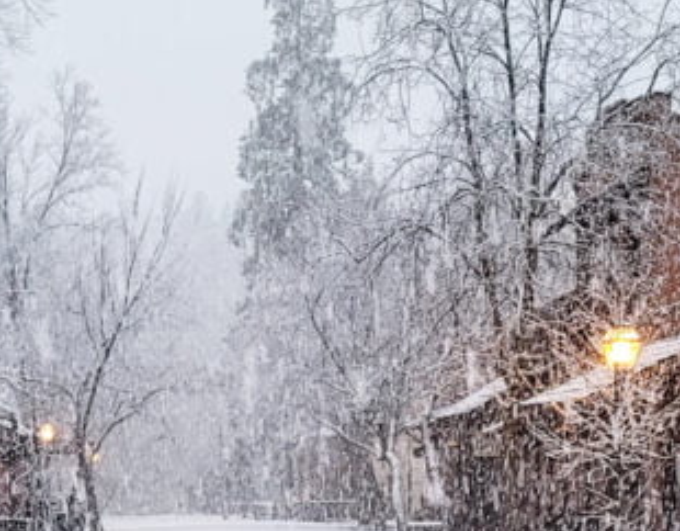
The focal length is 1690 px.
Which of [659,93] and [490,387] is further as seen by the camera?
[490,387]

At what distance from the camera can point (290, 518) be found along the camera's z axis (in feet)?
245

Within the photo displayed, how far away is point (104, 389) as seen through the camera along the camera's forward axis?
6628 centimetres

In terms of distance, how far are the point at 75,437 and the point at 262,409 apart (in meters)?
21.5

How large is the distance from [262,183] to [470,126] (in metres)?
41.0

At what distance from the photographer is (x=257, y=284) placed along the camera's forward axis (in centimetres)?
7155

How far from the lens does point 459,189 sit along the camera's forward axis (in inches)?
1110

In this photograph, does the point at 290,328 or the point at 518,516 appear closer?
the point at 518,516

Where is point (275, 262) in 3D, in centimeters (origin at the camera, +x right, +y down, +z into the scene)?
(-265, -13, 6936)

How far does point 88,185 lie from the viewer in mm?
56132

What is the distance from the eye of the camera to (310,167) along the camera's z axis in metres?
68.3

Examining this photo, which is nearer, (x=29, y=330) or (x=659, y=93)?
(x=659, y=93)

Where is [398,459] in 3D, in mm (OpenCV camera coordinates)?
(1852, 6216, 54363)

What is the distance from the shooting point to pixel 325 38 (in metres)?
70.4

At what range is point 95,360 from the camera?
6032cm

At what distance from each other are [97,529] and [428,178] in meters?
33.9

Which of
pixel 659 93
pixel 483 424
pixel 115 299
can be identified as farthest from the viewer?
pixel 115 299

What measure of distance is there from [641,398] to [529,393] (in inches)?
214

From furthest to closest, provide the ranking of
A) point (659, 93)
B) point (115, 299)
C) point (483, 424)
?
point (115, 299)
point (483, 424)
point (659, 93)

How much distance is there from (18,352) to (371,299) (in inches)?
457

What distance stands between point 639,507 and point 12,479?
100 feet

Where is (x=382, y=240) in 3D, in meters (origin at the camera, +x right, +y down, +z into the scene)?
(0.68, -0.40, 27.35)

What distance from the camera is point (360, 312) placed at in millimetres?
55876
